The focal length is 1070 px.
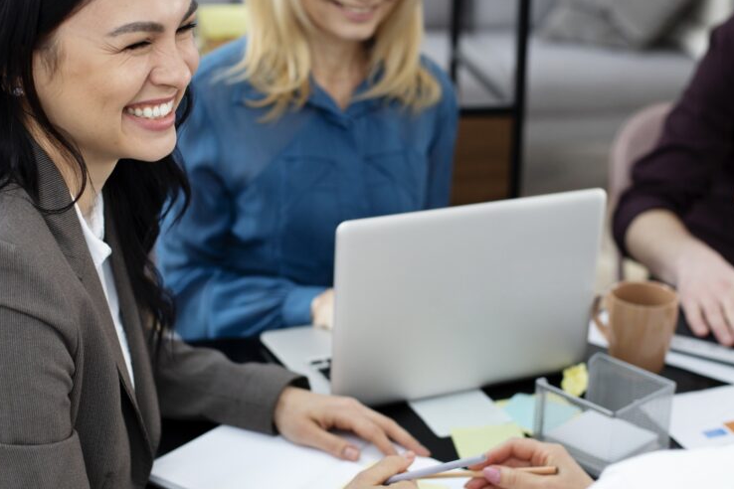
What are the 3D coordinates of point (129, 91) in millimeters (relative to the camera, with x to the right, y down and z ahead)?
(-260, -168, 1184)

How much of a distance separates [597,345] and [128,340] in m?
0.69

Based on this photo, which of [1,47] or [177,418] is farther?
[177,418]

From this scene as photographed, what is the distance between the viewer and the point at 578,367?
1504 millimetres

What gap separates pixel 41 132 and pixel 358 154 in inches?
36.6

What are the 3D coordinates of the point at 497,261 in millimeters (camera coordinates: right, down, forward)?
(169, 23, 1382)

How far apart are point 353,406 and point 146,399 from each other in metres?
0.26

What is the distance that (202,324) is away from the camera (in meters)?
1.86

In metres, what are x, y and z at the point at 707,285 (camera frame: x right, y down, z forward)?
(0.54, 0.07, 1.70)

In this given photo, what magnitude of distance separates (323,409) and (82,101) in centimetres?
48

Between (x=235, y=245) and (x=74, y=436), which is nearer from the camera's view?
(x=74, y=436)

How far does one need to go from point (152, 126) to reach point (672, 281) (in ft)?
3.28

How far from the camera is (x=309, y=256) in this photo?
2.01 metres

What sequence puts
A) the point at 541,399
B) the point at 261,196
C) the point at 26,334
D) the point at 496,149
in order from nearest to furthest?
the point at 26,334, the point at 541,399, the point at 261,196, the point at 496,149

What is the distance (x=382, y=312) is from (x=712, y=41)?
47.3 inches

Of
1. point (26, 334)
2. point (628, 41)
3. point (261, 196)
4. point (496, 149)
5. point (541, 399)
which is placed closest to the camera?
point (26, 334)

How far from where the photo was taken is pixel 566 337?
1.50m

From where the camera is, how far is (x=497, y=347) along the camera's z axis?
146 cm

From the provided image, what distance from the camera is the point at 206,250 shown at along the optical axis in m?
1.96

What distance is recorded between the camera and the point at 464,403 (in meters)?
1.45

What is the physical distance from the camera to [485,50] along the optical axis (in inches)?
138

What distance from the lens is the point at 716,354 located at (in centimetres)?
158

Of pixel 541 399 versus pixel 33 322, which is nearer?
pixel 33 322
